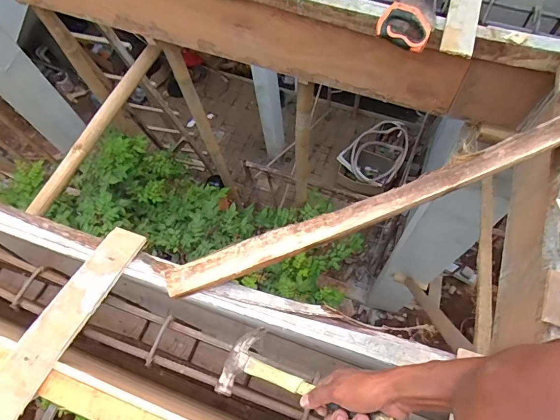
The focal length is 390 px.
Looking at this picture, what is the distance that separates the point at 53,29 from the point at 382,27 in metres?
1.481

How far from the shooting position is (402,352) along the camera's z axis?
649 mm

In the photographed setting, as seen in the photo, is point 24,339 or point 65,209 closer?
point 24,339

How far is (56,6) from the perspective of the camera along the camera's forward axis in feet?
4.797

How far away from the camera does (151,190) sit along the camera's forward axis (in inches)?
82.25

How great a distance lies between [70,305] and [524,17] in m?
1.240

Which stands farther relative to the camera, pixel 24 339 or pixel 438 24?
pixel 438 24

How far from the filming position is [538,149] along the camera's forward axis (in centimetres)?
74.6

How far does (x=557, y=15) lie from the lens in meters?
0.976

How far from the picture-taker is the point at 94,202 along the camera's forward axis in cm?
187.1

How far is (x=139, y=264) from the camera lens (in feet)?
2.444

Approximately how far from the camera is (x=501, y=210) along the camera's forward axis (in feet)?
5.447

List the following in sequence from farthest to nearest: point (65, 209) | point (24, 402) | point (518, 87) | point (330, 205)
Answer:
1. point (330, 205)
2. point (65, 209)
3. point (518, 87)
4. point (24, 402)

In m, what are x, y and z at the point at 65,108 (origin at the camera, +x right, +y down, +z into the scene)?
(-1.314, -0.626, 2.487)

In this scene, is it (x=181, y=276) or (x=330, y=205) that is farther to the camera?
(x=330, y=205)

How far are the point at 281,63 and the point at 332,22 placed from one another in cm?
30.3

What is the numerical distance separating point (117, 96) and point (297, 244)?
1.200m

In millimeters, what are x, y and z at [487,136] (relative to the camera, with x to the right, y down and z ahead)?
(661, -234, 1196)

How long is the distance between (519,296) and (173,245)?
1474mm

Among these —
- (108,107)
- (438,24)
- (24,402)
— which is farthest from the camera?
(108,107)

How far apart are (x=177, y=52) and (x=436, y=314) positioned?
160.4 cm

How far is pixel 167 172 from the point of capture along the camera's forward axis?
7.909 ft

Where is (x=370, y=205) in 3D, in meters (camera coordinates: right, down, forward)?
(0.169, -0.008, 0.717)
